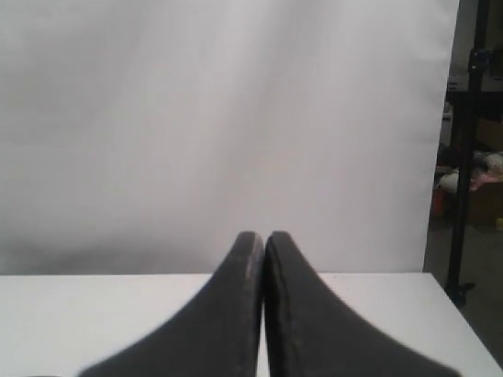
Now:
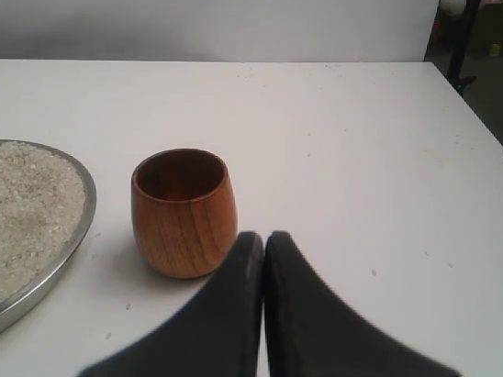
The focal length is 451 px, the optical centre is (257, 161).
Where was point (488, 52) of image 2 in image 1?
[494, 226]
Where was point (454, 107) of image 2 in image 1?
[455, 325]
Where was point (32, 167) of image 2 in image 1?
out of view
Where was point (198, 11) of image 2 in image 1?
[219, 229]
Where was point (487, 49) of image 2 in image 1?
[493, 224]
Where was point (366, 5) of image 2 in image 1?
[365, 224]
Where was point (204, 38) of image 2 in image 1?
[223, 251]
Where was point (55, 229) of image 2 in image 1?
out of view
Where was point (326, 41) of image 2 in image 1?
[332, 254]
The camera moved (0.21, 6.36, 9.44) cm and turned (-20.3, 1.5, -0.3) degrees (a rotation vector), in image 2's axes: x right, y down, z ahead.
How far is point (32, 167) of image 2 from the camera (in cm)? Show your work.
Match in image 1: out of view, so can't triangulate
Estimated depth ≈ 40.1 cm
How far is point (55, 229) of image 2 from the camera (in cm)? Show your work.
Match in image 1: out of view, so can't triangulate
Estimated depth ≈ 34.9 cm
